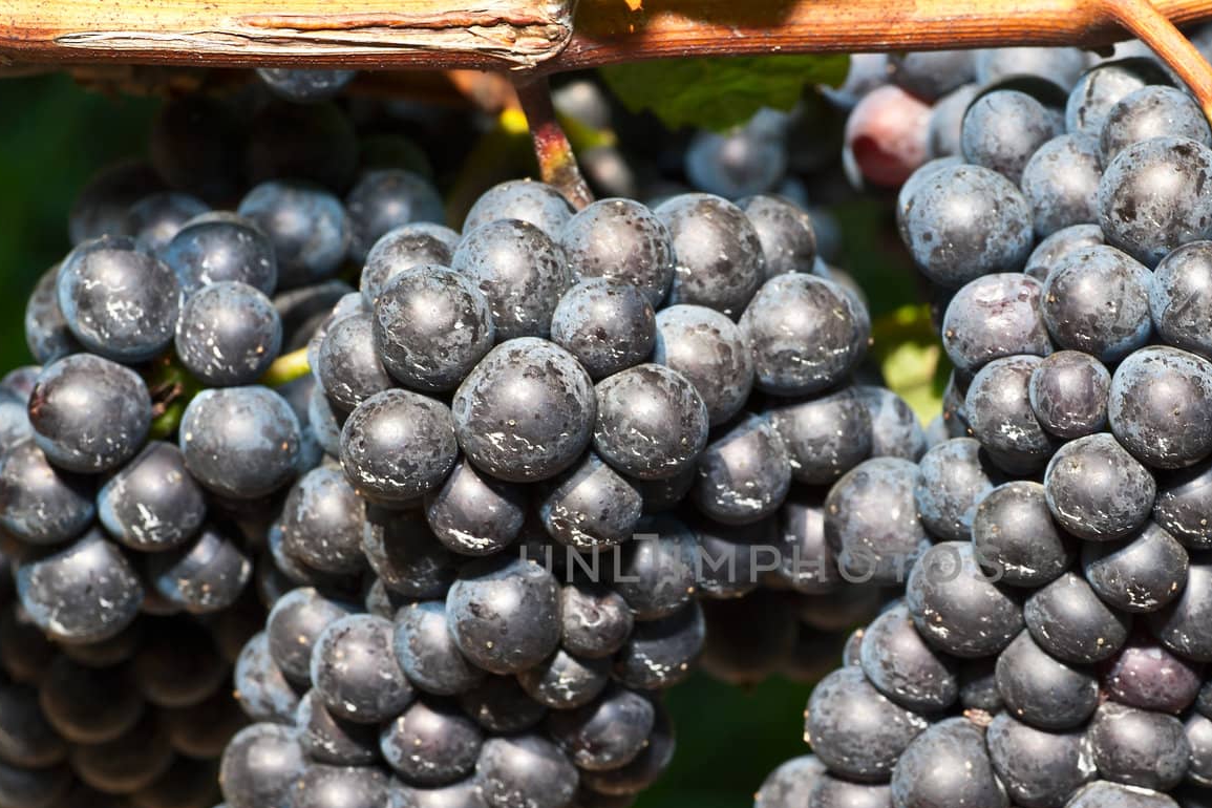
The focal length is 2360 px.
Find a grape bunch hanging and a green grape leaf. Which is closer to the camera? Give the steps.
Grape bunch hanging: pixel (1124, 512), depth ~ 27.2 cm
Green grape leaf: pixel (721, 86), depth ~ 32.5 cm
Compare the depths: 27.2 < 32.5
Closer: grape bunch hanging
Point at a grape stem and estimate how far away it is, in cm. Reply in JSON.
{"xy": [552, 143], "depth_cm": 29.7}
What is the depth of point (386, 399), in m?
0.272
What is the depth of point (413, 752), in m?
0.295
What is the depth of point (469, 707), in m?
0.297
